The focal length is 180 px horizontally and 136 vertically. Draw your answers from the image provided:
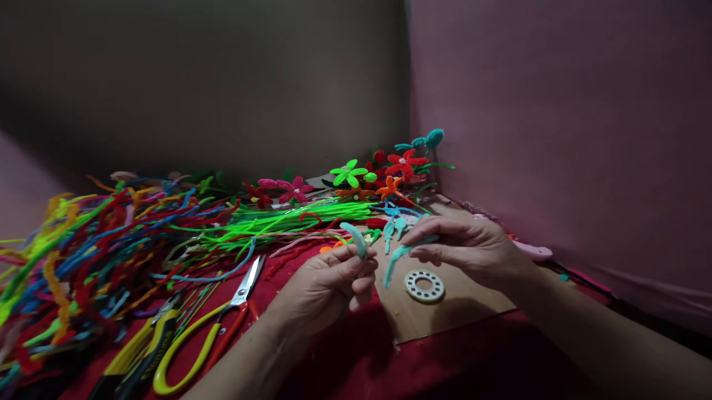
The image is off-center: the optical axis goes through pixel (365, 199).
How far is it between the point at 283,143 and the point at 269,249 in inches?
24.50

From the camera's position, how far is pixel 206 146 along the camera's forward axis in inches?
41.91

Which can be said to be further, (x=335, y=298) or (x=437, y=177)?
(x=437, y=177)

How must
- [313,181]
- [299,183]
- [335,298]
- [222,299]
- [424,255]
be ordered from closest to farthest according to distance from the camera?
[424,255] → [335,298] → [222,299] → [299,183] → [313,181]

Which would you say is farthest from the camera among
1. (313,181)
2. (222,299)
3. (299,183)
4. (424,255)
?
(313,181)

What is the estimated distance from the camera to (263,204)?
425 mm

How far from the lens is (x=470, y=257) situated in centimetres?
14.6

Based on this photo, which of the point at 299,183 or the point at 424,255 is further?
the point at 299,183

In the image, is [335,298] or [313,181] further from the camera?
[313,181]

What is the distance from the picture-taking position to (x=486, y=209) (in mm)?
361

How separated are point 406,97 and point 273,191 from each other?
478 mm

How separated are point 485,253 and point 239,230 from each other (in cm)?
40.0

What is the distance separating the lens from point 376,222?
0.37m

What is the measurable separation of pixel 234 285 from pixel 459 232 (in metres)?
0.37

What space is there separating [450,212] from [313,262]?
13.04 inches

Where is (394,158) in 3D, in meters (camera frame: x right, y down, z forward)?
(0.064, -0.122, 0.394)

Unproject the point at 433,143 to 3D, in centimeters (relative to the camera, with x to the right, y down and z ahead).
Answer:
(14.0, -15.3, 36.4)

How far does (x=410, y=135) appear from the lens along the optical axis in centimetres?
50.2

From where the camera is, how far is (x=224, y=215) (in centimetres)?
38.5

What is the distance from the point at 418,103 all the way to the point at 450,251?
0.45 m

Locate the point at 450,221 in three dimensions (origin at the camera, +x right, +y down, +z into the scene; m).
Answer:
(0.076, 0.026, 0.157)

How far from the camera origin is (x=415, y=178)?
419 mm

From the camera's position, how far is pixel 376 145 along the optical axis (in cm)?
55.3
